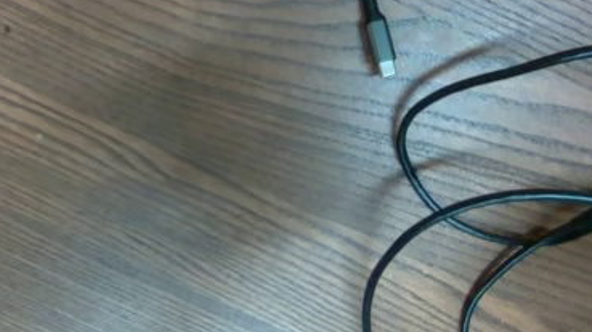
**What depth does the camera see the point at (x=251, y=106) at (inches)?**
It's roughly 11.2 in from the lens.

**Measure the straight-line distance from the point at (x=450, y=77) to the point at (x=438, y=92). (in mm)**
Best guess: 10 mm.

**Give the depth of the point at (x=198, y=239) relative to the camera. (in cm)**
Maybe 29.7 cm.

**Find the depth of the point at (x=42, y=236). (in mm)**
Maybe 296 mm.

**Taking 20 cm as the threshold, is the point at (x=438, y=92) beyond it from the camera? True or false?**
true

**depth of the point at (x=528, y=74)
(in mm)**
Roughly 284 mm from the viewpoint.

